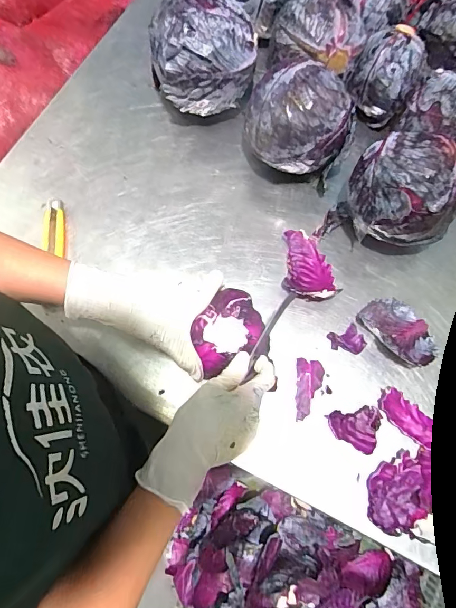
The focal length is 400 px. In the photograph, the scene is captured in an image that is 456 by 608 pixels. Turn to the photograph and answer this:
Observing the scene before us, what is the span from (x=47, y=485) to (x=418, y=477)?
0.386 metres

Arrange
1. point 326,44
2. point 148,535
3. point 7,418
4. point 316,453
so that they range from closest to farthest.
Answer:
1. point 7,418
2. point 148,535
3. point 316,453
4. point 326,44

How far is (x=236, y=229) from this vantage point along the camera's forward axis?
1.865ft

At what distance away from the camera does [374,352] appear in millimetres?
510

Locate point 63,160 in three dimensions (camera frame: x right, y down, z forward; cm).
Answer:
(-25.2, -21.9, 60.6)

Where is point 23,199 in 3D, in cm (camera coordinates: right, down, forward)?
(-30.6, -15.6, 59.2)

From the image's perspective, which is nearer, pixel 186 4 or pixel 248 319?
pixel 248 319

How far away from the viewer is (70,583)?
0.949 ft

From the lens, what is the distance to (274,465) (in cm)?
46.7

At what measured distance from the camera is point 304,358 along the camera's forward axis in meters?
0.508

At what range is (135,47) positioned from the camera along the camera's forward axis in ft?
2.206

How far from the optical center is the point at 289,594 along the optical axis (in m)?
0.683

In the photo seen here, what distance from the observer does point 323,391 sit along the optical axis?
49.2 centimetres

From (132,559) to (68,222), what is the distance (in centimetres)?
44.2

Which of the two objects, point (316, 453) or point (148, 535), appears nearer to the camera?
point (148, 535)

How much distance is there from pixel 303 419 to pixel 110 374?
0.813ft

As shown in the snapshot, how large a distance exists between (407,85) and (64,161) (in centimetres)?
51.3

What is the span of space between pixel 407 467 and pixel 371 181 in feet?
1.097

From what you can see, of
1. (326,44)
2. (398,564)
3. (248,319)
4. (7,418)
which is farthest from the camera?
(398,564)

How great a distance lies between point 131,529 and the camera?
1.027 feet

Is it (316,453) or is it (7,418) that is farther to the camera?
(316,453)

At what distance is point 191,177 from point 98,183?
140 mm

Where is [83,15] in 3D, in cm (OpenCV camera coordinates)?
(-38.4, -76.4, 104.9)
